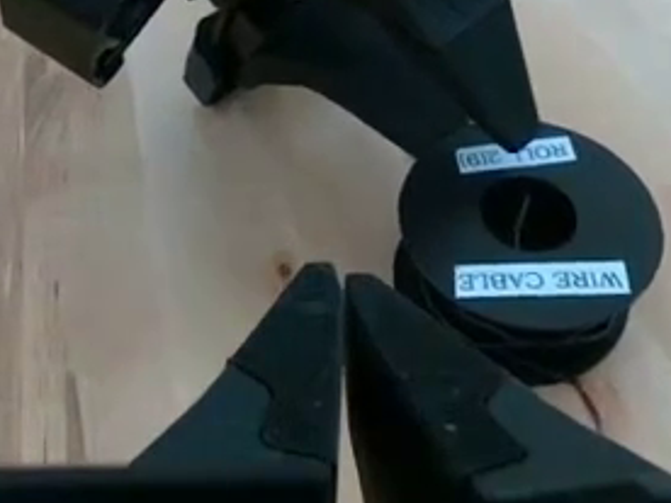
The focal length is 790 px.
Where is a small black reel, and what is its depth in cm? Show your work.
Location: (533, 234)
Edge pixels: (419, 158), (628, 312)
Apparent span = √((628 - 419)² + (312 - 158)²) = 260 px
True span ≈ 6.7 cm
Depth = focal length × true span / apparent span = 790 × 6.7 / 260 = 20.4 cm
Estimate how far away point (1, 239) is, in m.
0.268
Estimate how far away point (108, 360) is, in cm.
23.2
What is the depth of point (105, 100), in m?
0.310
